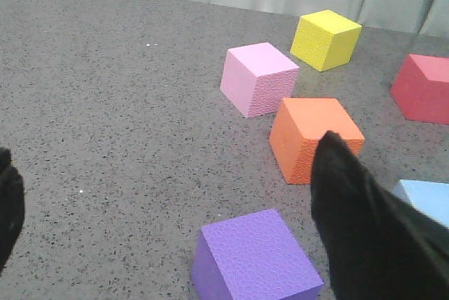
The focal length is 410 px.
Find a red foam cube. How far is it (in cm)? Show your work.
Location: (419, 90)
Edges: (420, 55), (420, 120)
Size in the image = 120 − 55 = 65 px
True size ≈ 8.0 cm
Depth = focal length × true size ÷ size in the image = 410 × 8.0 ÷ 65 = 50.5 cm
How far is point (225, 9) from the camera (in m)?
0.731
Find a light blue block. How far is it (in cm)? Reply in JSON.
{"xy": [427, 196], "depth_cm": 33.0}
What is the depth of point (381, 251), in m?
0.076
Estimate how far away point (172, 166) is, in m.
0.409
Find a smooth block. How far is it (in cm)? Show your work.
Location: (252, 269)
Edges: (194, 261), (309, 261)
Size in the image = 309 − 194 = 115 px
True size ≈ 8.0 cm
Depth = focal length × true size ÷ size in the image = 410 × 8.0 ÷ 115 = 28.5 cm
